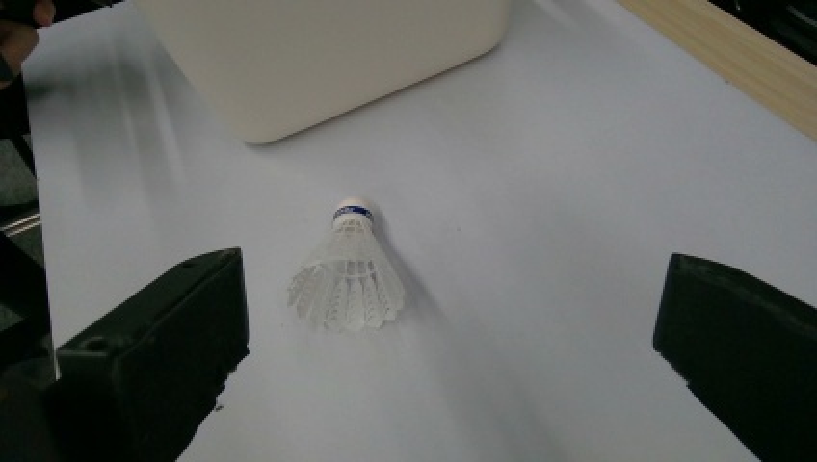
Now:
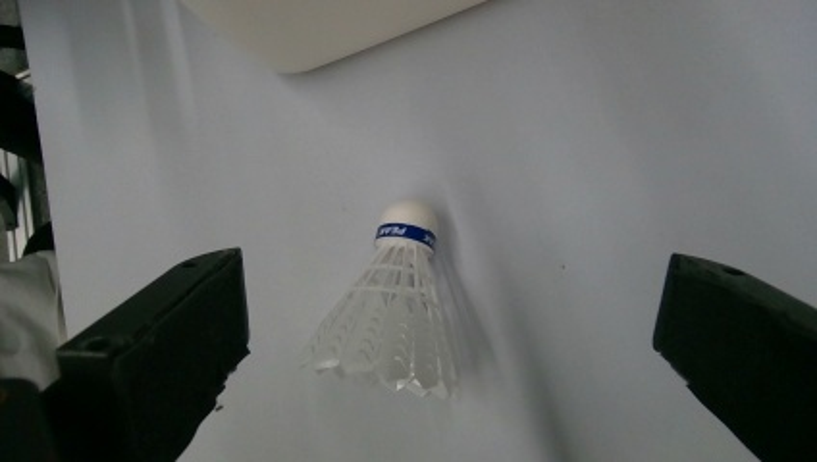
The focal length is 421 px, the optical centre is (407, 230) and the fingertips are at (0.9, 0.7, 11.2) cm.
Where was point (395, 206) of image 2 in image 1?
[344, 202]
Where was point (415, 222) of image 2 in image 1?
[359, 205]
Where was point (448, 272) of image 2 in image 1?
[385, 243]
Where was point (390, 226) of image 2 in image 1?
[343, 209]
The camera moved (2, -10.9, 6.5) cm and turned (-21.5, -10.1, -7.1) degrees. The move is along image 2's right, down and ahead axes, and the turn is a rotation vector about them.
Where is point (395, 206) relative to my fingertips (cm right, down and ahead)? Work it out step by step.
Match in image 1: (344, 202)
Lens distortion: small
Without the rotation = (344, 202) rotated by (21.5, 10.1, 7.1) degrees = (432, 28)
Disparity in y = 28 - 206 = -178 px
Pixels from centre = 28 - 230 = -202 px
Depth = (focal length * move down - pixels from centre * move ahead) / disparity = (421 * (-10.9) - (-202) * 6.5) / (-178) = (-4588.9 - (-1313)) / (-178) = -3275.9 / (-178) = 18.4 cm
Right of the camera = (x - centre x) * depth / focal length = (395 - 407) * 18.4 / 421 = -0.5 cm
Down from the camera = (y - centre y) * depth / focal length = (206 - 230) * 18.4 / 421 = -1.0 cm
From the fingertips = (right, down, depth) - fingertips = (-0.5, -1.0, 18.4) - (0.9, 0.7, 11.2) = (-1.4, -1.7, 7.2) cm
If I closed now, would that point be between the fingertips? no
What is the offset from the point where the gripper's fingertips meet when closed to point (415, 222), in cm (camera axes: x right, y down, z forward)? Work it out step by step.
Match in image 1: (359, 205)
Lens distortion: small
Without the rotation = (359, 205) rotated by (21.5, 10.1, 7.1) degrees = (447, 33)
Disparity in y = 33 - 222 = -189 px
Pixels from centre = 33 - 230 = -197 px
Depth = (focal length * move down - pixels from centre * move ahead) / disparity = (421 * (-10.9) - (-197) * 6.5) / (-189) = (-4588.9 - (-1280.5)) / (-189) = -3308.4 / (-189) = 17.5 cm
Right of the camera = (x - centre x) * depth / focal length = (415 - 407) * 17.5 / 421 = 0.3 cm
Down from the camera = (y - centre y) * depth / focal length = (222 - 230) * 17.5 / 421 = -0.3 cm
From the fingertips = (right, down, depth) - fingertips = (0.3, -0.3, 17.5) - (0.9, 0.7, 11.2) = (-0.6, -1.0, 6.3) cm
If I closed now, would that point be between the fingertips? no
